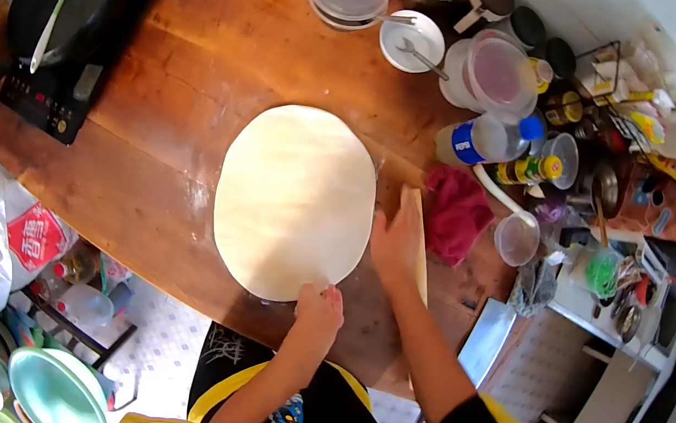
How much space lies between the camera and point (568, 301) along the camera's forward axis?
0.729 metres

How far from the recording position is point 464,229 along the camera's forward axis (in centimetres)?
63.1

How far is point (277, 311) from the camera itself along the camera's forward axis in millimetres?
597

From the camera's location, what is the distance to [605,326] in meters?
0.747

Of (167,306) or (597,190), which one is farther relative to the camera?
(167,306)

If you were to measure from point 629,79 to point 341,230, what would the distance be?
2.062ft

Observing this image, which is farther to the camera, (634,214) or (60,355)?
(60,355)

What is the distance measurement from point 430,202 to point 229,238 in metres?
0.370

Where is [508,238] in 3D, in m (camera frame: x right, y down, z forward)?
(0.381, 0.064, 0.685)

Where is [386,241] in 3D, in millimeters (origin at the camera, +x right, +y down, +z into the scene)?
(75, 46, 512)

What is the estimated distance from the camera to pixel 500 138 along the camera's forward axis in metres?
0.484

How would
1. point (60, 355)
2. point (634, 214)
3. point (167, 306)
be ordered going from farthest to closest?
point (167, 306), point (60, 355), point (634, 214)

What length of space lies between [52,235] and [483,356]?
1190mm

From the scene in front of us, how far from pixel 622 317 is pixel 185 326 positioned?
63.61 inches

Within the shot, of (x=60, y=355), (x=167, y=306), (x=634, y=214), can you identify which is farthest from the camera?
(x=167, y=306)

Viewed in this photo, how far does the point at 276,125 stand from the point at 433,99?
30.3cm

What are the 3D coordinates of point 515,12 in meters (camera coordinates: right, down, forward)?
(0.344, -0.375, 0.498)

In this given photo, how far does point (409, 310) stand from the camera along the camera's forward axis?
438 mm

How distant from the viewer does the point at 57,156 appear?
50.1 cm

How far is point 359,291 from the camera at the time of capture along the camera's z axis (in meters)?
0.621

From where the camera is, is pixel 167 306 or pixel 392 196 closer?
pixel 392 196

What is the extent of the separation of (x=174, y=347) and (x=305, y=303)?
3.466 feet

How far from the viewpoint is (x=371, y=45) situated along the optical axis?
58.5 centimetres
